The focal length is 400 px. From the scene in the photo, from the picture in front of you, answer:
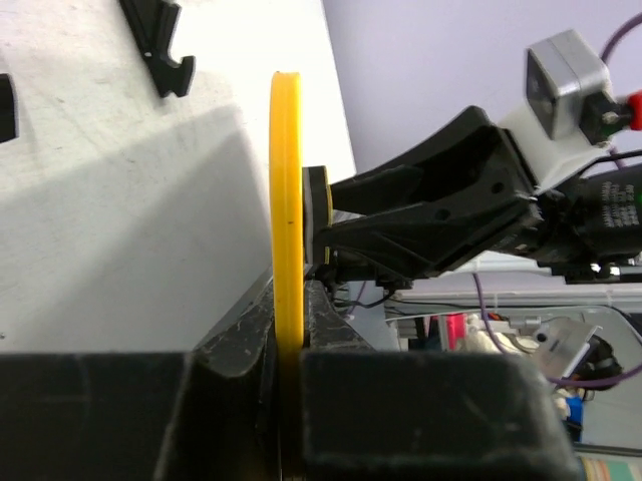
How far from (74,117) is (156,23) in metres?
0.097

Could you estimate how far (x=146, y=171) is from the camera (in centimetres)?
29.3

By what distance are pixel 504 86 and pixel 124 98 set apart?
2.149 feet

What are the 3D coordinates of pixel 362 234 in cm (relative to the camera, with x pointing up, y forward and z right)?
(0.6, 25.6, 3.2)

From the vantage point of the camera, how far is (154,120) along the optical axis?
305 millimetres

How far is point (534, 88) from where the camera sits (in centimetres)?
22.3

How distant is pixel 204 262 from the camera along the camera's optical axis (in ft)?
1.137

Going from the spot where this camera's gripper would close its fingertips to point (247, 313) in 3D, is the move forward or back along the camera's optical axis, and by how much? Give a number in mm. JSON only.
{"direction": "back", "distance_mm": 43}

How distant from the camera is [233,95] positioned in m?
0.407

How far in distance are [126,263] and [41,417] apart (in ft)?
0.861

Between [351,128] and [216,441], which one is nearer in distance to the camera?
[216,441]

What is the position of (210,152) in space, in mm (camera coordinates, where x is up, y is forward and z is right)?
(85, 366, -96)

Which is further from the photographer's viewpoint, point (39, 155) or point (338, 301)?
point (338, 301)

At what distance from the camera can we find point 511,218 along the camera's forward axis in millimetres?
227

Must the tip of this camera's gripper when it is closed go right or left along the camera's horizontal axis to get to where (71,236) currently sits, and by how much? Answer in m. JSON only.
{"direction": "left", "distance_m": 0.140}

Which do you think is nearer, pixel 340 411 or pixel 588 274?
pixel 340 411

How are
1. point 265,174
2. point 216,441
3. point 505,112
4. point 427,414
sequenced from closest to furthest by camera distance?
point 427,414
point 216,441
point 265,174
point 505,112

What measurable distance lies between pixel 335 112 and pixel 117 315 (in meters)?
0.559

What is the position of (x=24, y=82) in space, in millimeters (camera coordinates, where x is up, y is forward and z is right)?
(90, 217, -161)

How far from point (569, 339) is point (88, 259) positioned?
0.990 m

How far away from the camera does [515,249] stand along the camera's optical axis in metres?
0.283

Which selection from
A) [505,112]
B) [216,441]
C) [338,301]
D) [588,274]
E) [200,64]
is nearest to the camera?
[216,441]

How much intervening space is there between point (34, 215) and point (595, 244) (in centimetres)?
34.7

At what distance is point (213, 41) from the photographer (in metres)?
0.382

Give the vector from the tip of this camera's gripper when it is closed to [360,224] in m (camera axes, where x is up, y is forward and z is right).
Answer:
(0.029, 0.102, 0.035)

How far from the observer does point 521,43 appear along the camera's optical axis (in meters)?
0.660

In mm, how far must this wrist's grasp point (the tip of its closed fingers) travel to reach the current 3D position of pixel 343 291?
525
